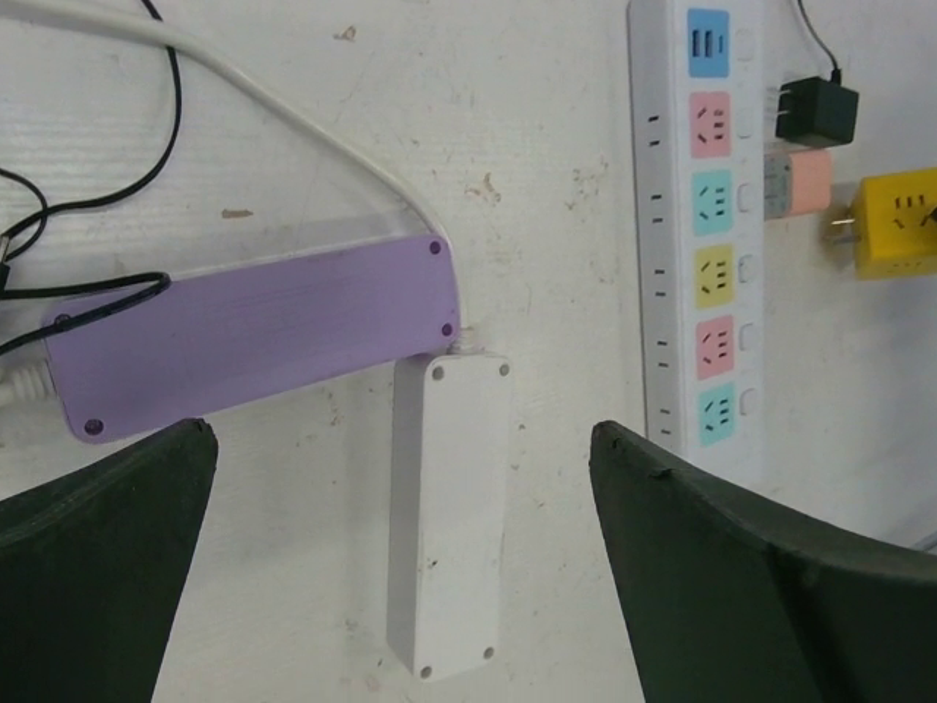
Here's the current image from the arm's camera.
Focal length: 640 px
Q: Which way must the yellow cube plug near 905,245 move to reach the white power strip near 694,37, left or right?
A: left
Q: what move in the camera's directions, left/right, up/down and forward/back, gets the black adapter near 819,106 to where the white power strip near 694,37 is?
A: 108 mm left, 9 mm up, 66 mm back
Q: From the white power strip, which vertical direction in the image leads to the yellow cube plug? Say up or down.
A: down
